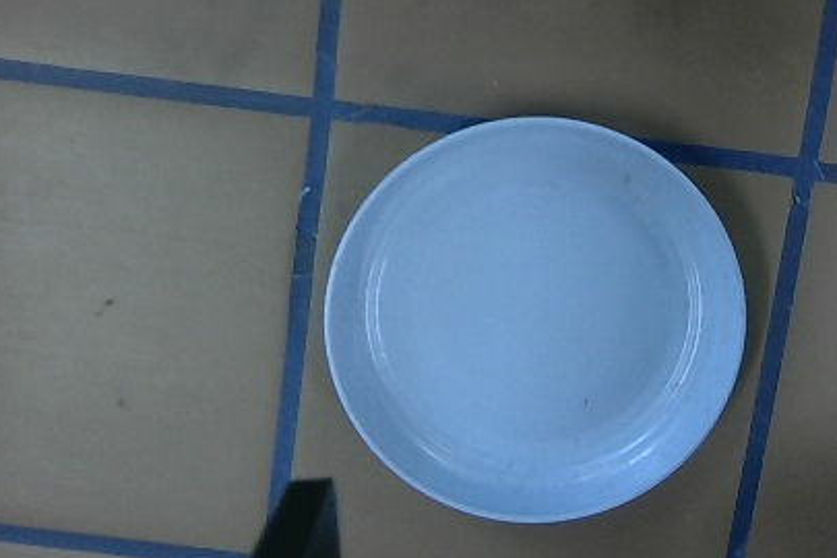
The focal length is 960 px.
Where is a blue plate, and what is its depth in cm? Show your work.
Location: (538, 302)
Edge pixels: (325, 320), (742, 320)
Span in the image = 742 - 325 = 417 px
Actual span ≈ 20.0 cm
Distance from the camera = focal length · actual span / span in the image = 960 · 20.0 / 417 = 46.0 cm
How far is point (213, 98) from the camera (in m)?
0.467
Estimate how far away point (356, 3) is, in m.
0.461
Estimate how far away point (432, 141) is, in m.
0.471
